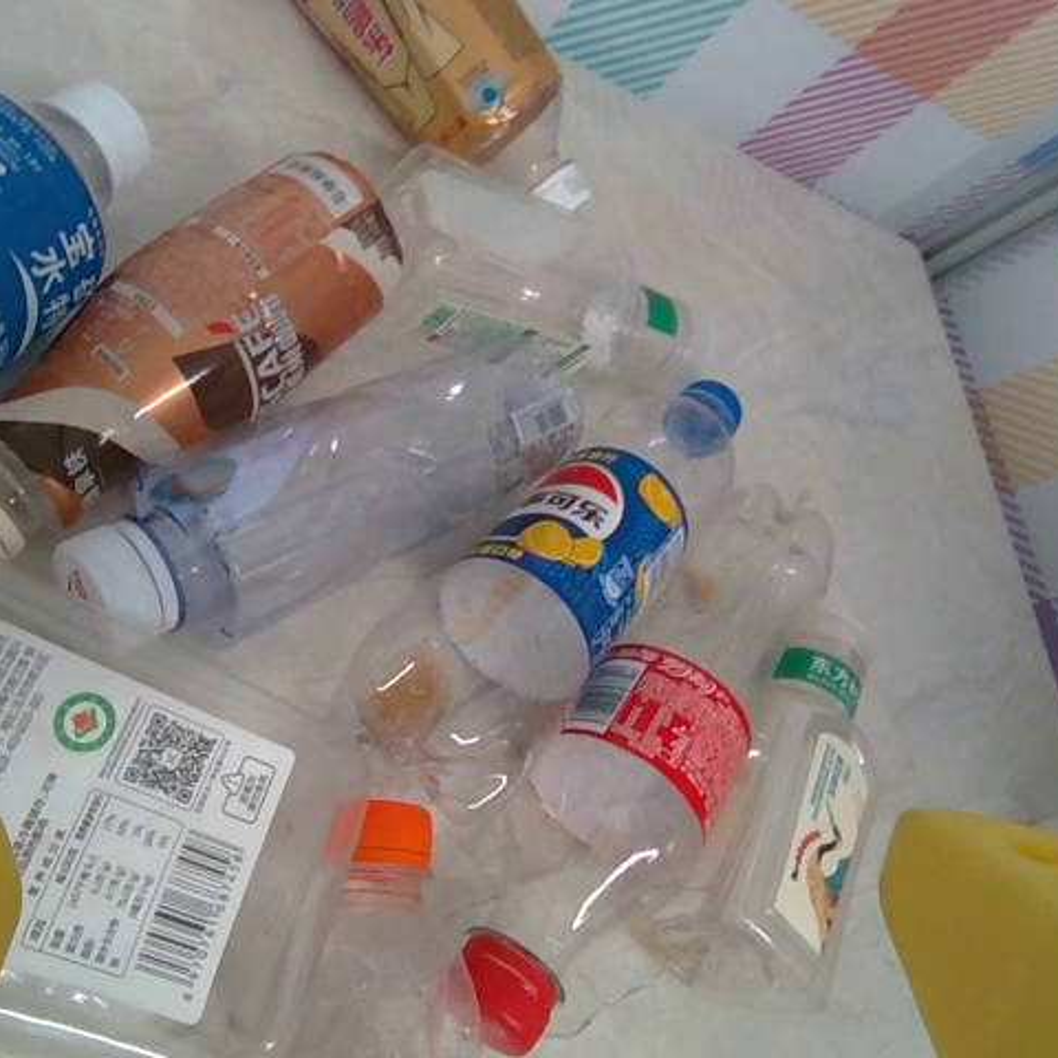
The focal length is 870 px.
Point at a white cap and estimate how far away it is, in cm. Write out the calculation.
Location: (113, 567)
Edges: (64, 540), (179, 595)
Span in pixels = sqrt((179 - 64)**2 + (595 - 540)**2) = 127 px
Physical span ~ 3.1 cm
Depth = focal length * physical span / span in pixels = 870 * 3.1 / 127 = 21.2 cm
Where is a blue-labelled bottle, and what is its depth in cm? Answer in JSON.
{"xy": [470, 673], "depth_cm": 25.2}
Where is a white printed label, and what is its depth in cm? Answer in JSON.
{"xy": [133, 799], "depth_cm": 18.5}
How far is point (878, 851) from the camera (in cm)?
40.4
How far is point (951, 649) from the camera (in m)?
0.504
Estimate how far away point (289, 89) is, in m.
0.354
